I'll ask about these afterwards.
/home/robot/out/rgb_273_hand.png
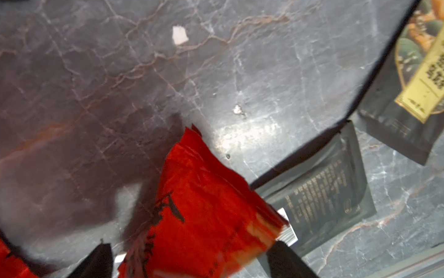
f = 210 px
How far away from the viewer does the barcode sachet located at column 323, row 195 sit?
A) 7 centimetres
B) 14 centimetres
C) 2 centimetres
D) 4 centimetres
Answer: B)
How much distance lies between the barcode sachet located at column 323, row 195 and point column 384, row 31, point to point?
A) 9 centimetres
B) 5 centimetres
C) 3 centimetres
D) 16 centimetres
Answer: A)
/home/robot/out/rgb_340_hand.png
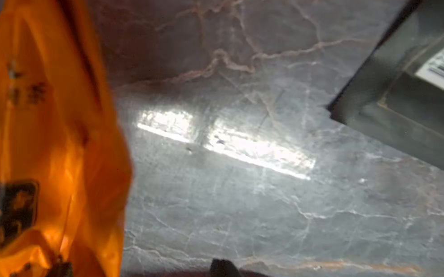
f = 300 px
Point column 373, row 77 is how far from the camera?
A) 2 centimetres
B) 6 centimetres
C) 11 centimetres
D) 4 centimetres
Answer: C)
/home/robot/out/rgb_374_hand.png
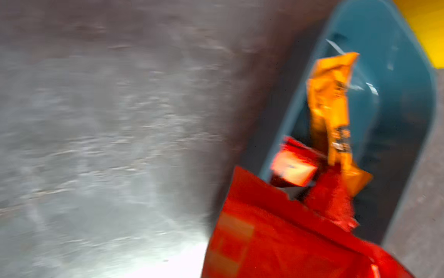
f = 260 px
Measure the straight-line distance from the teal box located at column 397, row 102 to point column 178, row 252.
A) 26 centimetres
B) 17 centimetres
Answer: A)
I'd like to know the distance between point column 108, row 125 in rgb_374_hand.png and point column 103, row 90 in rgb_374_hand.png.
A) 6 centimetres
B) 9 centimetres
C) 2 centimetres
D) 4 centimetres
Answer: C)
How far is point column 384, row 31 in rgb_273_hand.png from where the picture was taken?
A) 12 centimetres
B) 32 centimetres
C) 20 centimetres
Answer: A)
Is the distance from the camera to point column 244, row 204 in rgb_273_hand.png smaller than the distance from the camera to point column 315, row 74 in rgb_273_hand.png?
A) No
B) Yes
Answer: B)
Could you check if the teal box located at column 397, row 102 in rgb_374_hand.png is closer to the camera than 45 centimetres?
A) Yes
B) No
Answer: A)
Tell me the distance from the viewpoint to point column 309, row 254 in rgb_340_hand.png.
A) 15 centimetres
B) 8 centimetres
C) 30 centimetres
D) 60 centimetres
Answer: A)
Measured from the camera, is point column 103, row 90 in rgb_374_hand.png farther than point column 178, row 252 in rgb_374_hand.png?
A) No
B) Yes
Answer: A)
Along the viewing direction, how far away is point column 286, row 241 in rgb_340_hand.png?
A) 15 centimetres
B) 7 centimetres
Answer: A)
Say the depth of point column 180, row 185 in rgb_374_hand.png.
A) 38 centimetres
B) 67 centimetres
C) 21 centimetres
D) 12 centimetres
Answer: C)
